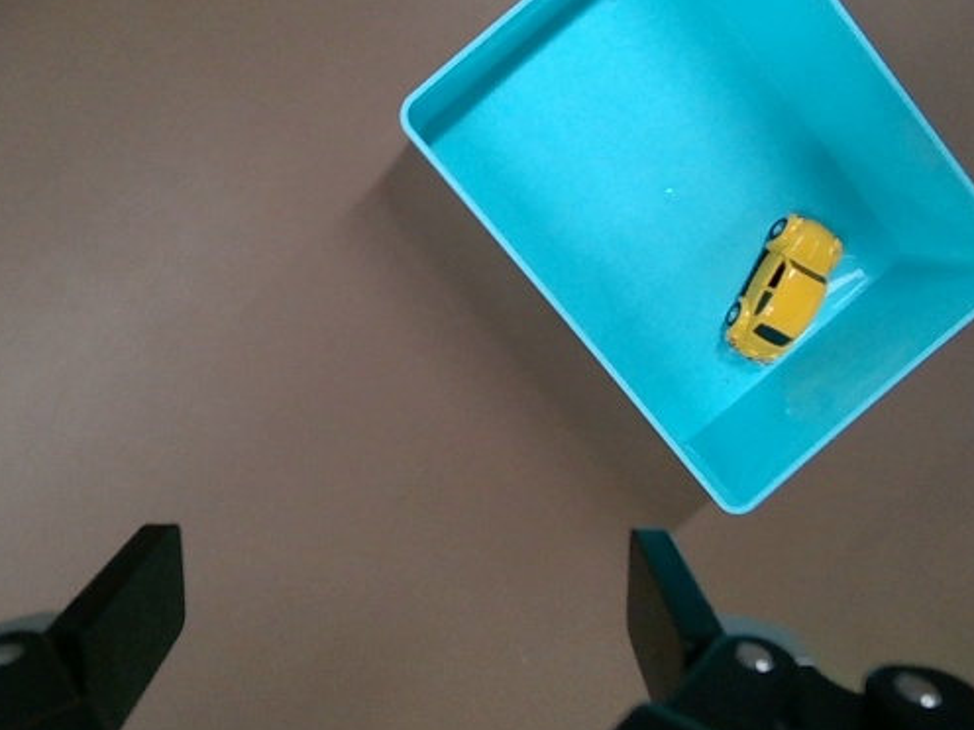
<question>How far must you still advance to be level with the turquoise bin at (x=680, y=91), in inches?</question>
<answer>15.2</answer>
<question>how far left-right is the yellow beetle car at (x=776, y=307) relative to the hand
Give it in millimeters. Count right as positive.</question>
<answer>+226</answer>
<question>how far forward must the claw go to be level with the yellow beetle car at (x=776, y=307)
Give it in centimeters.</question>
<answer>35.0</answer>
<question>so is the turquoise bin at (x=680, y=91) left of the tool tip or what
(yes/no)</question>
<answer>No</answer>
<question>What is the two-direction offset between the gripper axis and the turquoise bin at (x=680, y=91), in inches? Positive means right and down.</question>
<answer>[+6.5, -5.6]</answer>
